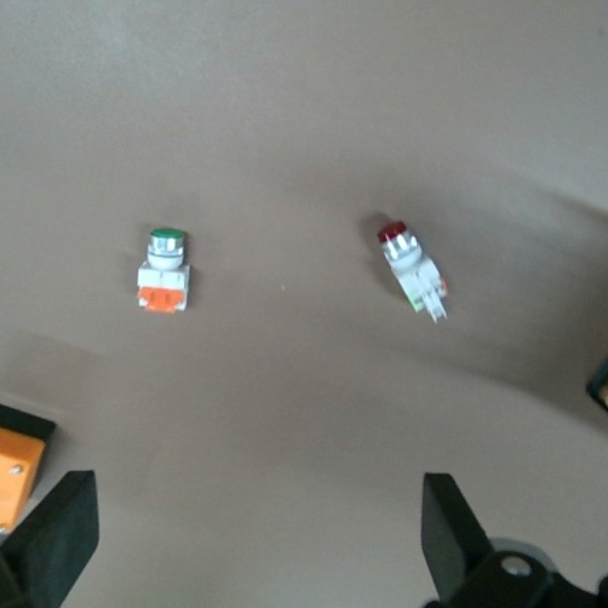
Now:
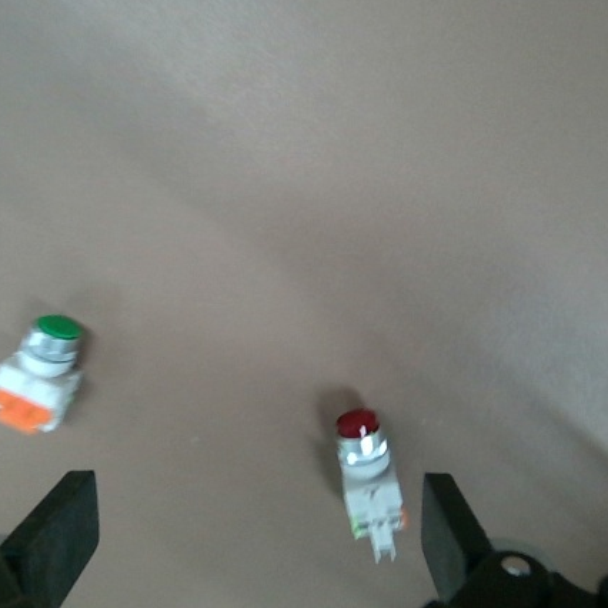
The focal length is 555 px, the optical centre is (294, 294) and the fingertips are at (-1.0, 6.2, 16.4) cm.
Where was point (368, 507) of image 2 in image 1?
[417, 284]
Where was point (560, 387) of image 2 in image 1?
[526, 163]
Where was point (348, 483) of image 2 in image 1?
[398, 272]
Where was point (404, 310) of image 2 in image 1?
[398, 145]
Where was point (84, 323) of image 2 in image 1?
[181, 228]
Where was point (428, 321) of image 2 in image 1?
[418, 147]
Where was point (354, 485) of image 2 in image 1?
[403, 272]
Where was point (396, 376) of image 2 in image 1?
[408, 193]
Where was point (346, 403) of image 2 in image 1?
[379, 223]
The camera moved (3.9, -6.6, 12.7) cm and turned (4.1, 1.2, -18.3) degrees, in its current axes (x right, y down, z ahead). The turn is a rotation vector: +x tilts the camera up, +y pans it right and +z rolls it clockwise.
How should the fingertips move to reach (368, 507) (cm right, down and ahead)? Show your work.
In image 1: (417, 284)
Lens distortion: small
With the camera's turn undone = (417, 284) rotated by (-4.1, -1.2, 18.3) degrees = (396, 360)
Disparity in y = 360 - 507 = -147 px
Pixels from centre = 360 - 294 = 66 px
Depth = (focal length × move down - pixels from centre × move ahead) / disparity = (555 × (-6.6) - 66 × 12.7) / (-147) = (-3663 - 838.2) / (-147) = -4501.2 / (-147) = 30.6 cm
Right of the camera = (x - centre x) × depth / focal length = (368 - 294) × 30.6 / 555 = 4.1 cm
Down from the camera = (y - centre y) × depth / focal length = (507 - 294) × 30.6 / 555 = 11.7 cm
Offset = (right, down, depth) - fingertips = (4.1, 11.7, 30.6) - (-1.0, 6.2, 16.4) = (5.1, 5.5, 14.2) cm
Would the fingertips close on that exact spot? no
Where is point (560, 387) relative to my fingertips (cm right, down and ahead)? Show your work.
In image 1: (526, 163)
Lens distortion: small
With the camera's turn undone = (526, 163) rotated by (-4.1, -1.2, 18.3) degrees = (533, 280)
Disparity in y = 280 - 387 = -107 px
Pixels from centre = 280 - 294 = -14 px
Depth = (focal length × move down - pixels from centre × move ahead) / disparity = (555 × (-6.6) - (-14) × 12.7) / (-107) = (-3663 - (-177.8)) / (-107) = -3485.2 / (-107) = 32.6 cm
Right of the camera = (x - centre x) × depth / focal length = (560 - 294) × 32.6 / 555 = 15.6 cm
Down from the camera = (y - centre y) × depth / focal length = (387 - 294) × 32.6 / 555 = 5.5 cm
Offset = (right, down, depth) - fingertips = (15.6, 5.5, 32.6) - (-1.0, 6.2, 16.4) = (16.6, -0.7, 16.2) cm
Would the fingertips close on that exact spot? no
